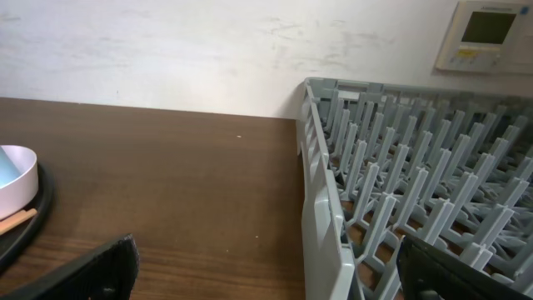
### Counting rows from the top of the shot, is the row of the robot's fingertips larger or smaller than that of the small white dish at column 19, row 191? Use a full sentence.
The row number is larger for the robot's fingertips.

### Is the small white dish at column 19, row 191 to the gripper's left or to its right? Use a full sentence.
To reach the small white dish at column 19, row 191, the hand has to go left.

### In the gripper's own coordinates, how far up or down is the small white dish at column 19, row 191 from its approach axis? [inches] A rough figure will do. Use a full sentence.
The TCP, moving up or down in the tool frame to center on the small white dish at column 19, row 191, needs to go 4 inches down.

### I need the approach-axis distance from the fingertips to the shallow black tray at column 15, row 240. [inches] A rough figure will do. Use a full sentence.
Looking down the gripper's axis, the fingertips are behind the shallow black tray at column 15, row 240 by 6 inches.

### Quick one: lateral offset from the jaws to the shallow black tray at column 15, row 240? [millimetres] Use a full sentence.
In the left-right direction, the shallow black tray at column 15, row 240 is displaced from the claw by 261 millimetres left.

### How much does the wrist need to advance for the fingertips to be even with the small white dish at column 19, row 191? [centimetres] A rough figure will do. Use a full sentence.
Along where the gripper points, the separation between its tips and the small white dish at column 19, row 191 is 18 centimetres.

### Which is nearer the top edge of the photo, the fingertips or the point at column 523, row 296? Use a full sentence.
The fingertips are nearer the top of the photo than the point at column 523, row 296.

